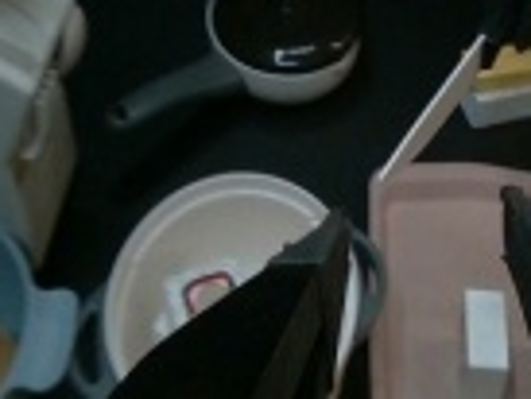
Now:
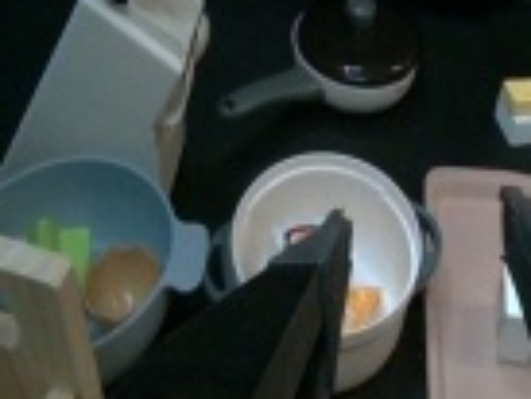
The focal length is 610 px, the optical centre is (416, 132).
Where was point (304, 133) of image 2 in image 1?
[224, 135]
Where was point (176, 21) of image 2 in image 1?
[28, 23]
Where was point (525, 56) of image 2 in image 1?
[487, 15]
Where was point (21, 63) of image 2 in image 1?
out of view
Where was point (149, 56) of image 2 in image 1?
out of view
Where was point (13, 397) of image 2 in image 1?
out of view
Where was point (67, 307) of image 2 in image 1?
out of view
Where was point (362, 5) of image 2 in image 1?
out of view
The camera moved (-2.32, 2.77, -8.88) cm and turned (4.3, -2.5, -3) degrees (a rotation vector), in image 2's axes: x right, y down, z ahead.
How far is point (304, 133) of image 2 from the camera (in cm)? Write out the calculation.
Same point in image 1: (224, 135)
Lens distortion: small
Corrected for the turn = (224, 135) rotated by (-4.3, 2.5, 3) degrees = (251, 171)
Shift in x = 251 - 304 = -53 px
Pixels from centre = 251 - 416 = -165 px
Depth = (focal length × move right - pixels from centre × move ahead) / shift = (610 × (-2.32) - (-165) × (-8.88)) / (-53) = (-1415.2 - 1465.2) / (-53) = -2880.4 / (-53) = 54.3 cm
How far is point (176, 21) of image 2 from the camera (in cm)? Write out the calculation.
Same point in image 1: (28, 23)
Lens distortion: small, but non-square pixels can throw off triangulation
Depth ≈ 41.3 cm
